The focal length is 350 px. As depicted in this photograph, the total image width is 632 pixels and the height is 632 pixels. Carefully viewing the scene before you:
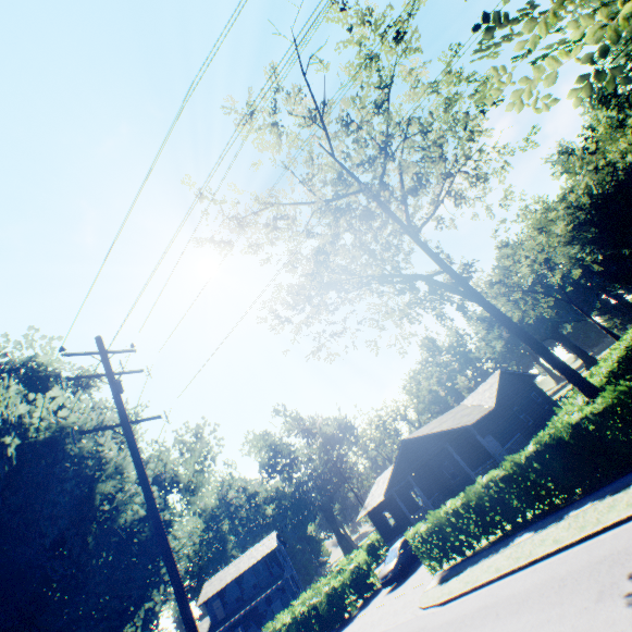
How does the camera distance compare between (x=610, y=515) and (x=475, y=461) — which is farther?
(x=475, y=461)

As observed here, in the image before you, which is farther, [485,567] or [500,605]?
[485,567]

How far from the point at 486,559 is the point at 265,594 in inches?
1429

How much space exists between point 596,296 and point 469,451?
66.6 meters

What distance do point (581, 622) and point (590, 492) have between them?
7.33 metres

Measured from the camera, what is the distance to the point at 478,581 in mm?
13297

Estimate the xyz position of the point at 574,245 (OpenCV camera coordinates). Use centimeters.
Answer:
(3206, -891, 4370)

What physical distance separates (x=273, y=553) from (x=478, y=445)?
32.9 meters

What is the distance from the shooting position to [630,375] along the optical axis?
13.2m

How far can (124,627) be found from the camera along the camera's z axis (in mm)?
20448

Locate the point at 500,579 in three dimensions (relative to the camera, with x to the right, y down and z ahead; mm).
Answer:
(6311, 8971, 12412)

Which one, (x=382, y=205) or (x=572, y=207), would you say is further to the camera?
(x=572, y=207)

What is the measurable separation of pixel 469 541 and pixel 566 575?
28.2ft

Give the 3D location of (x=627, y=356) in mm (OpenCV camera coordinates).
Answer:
(25507, 3205, 29369)

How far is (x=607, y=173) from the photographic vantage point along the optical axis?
38041 millimetres

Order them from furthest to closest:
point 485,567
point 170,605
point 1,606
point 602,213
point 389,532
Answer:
point 170,605 > point 602,213 > point 389,532 > point 1,606 > point 485,567

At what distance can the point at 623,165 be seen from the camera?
137ft

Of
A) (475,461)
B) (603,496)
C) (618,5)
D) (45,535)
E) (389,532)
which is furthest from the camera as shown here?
(389,532)

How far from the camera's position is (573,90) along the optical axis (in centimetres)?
181

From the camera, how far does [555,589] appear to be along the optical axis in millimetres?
9381

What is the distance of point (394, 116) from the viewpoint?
1704 cm

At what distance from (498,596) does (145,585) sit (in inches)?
847

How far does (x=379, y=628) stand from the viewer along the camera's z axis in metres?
17.2
